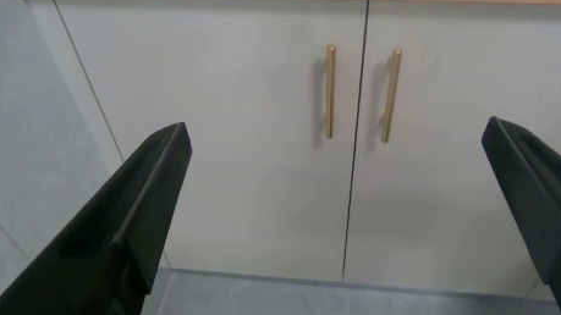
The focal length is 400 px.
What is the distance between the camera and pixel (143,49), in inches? 20.8
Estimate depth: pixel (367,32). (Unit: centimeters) 46.0
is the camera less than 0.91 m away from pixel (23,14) yes
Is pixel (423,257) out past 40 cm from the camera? yes
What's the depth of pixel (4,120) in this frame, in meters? 0.502
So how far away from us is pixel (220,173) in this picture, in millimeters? 680
